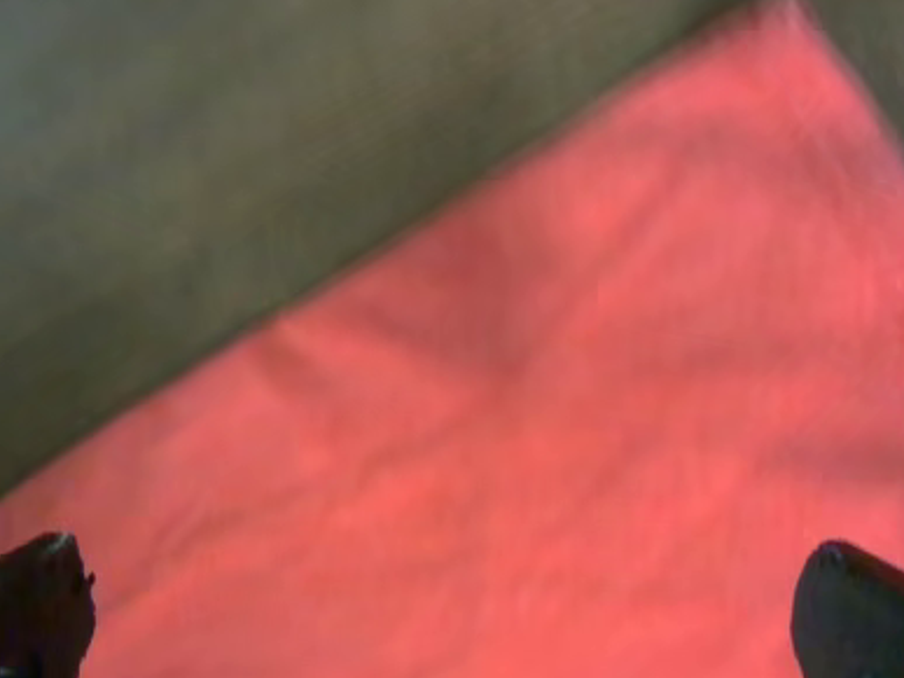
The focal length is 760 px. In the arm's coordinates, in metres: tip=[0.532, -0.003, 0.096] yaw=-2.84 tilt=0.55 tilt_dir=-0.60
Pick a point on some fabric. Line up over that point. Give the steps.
Fabric: at (466, 510)
Spot straight below the gripper: (588, 438)
Offset right in the picture ≈ -0.032 m
Offset up in the picture ≈ -0.022 m
Picture right, in the arm's axes = (cos(yaw), sin(yaw)) = (cos(-2.84), sin(-2.84)) = (-0.955, -0.297)
Picture up, in the arm's axes = (-sin(yaw), cos(yaw)) = (0.297, -0.955)
Move = offset right × picture right + offset up × picture up = -0.032 × (-0.955, -0.297) + (-0.022) × (0.297, -0.955) = (0.024, 0.031) m
Goal = tip + move = (0.532, -0.003) + (0.024, 0.031) = (0.556, 0.028) m
Distance to move = √(0.024² + 0.031²) = 0.039 m
Lined up before moving (within 0.02 m)? 0.039 ≥ 0.02, so no
